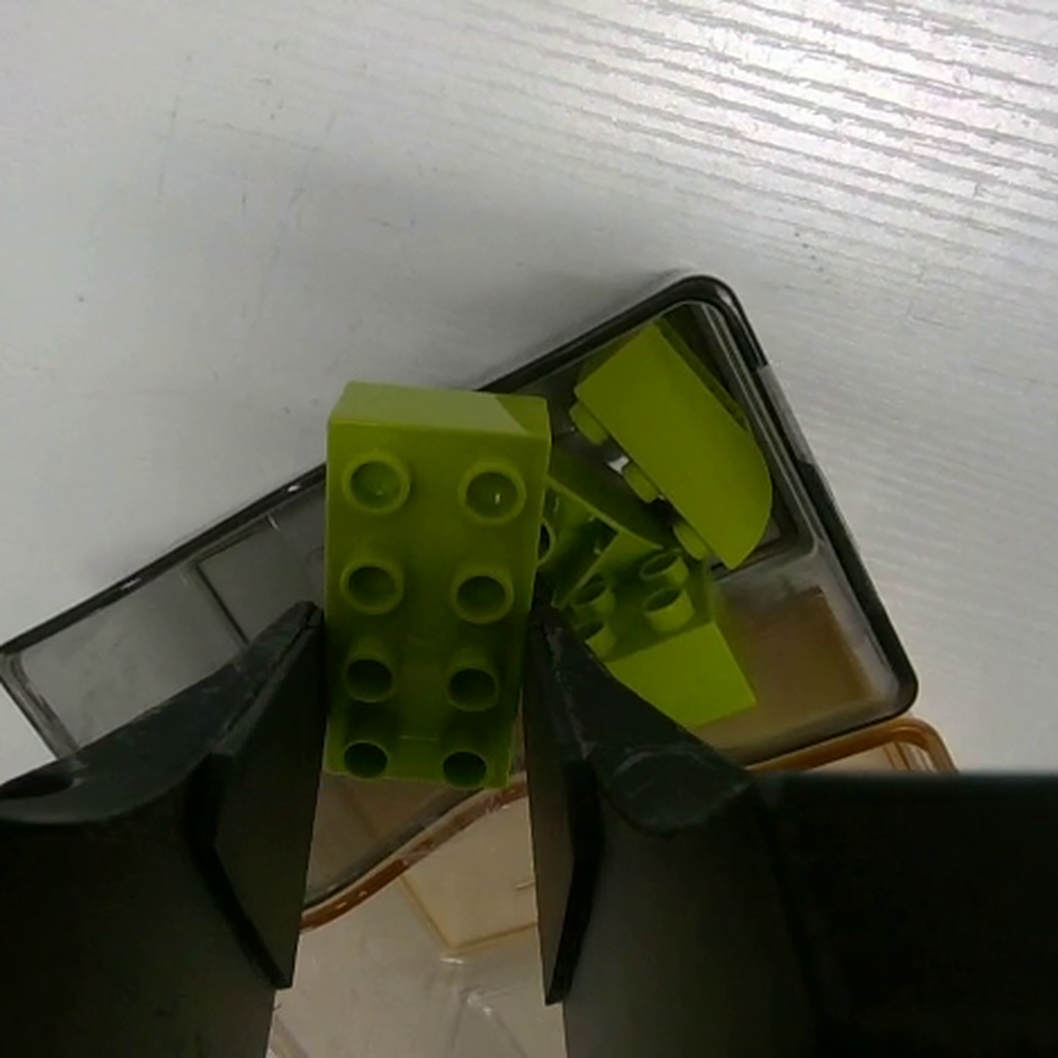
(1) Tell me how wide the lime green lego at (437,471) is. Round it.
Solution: approximately 3cm
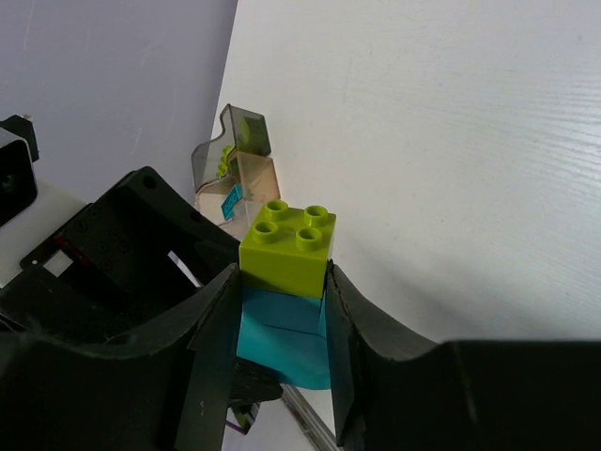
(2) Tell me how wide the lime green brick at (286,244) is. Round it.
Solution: approximately 3cm
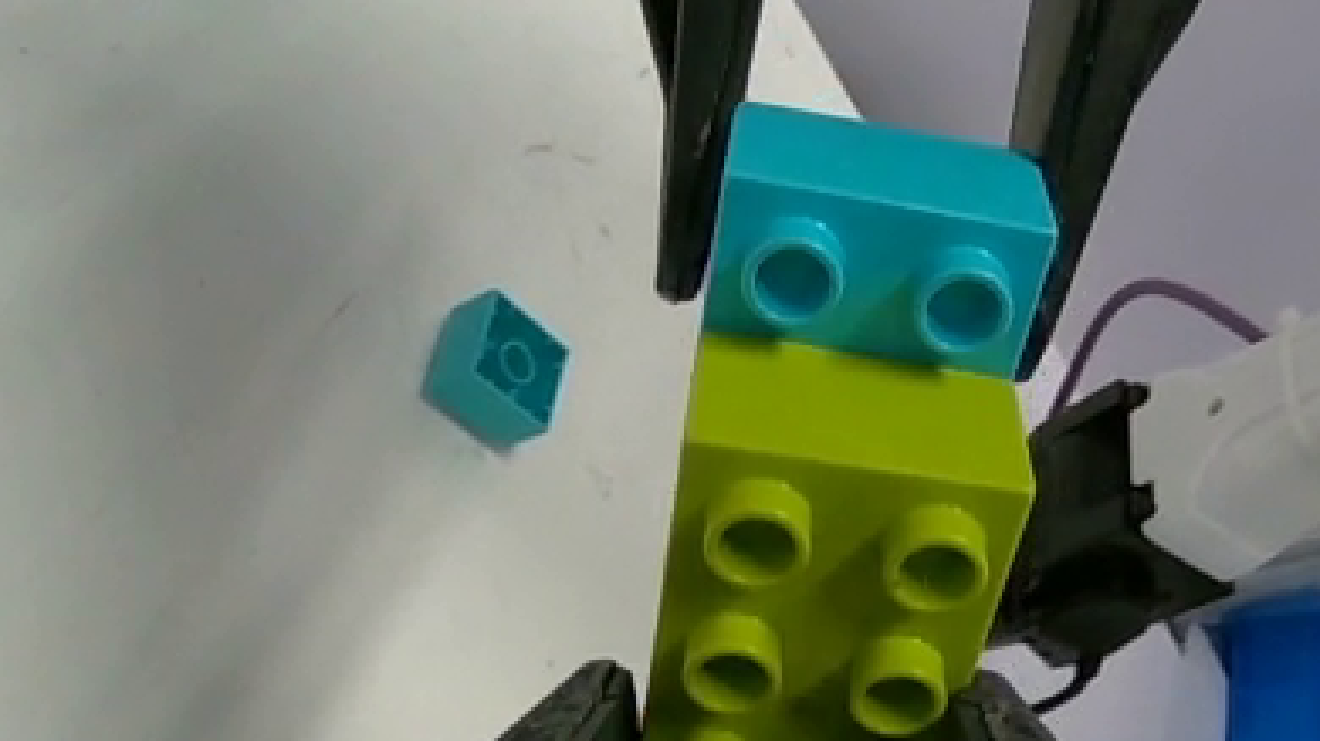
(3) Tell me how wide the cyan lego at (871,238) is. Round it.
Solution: approximately 3cm
